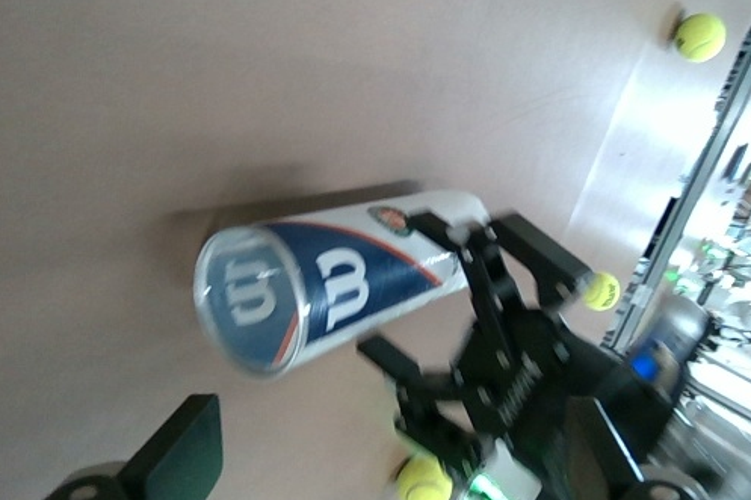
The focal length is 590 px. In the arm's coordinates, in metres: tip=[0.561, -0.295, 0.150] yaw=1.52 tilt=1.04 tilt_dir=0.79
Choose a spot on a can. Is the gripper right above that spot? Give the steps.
Can: at (289, 289)
Going straight down, the gripper lands at: (92, 207)
Error right in the image ~ 0.042 m
Error up in the image ~ -0.047 m
Image right, in the arm's axes = (cos(yaw), sin(yaw)) = (cos(1.52), sin(1.52)) = (0.051, 0.999)
Image up, in the arm's axes = (-sin(yaw), cos(yaw)) = (-0.999, 0.051)
Move = error right * image right + error up * image up = 0.042 * (0.051, 0.999) + (-0.047) * (-0.999, 0.051) = (0.049, 0.040) m
Goal = tip + move = (0.561, -0.295) + (0.049, 0.040) = (0.610, -0.255) m
Length of the move = sqrt(0.049**2 + 0.040**2) = 0.063 m
Lined up (within 0.02 m)? 0.063 >= 0.02, so no
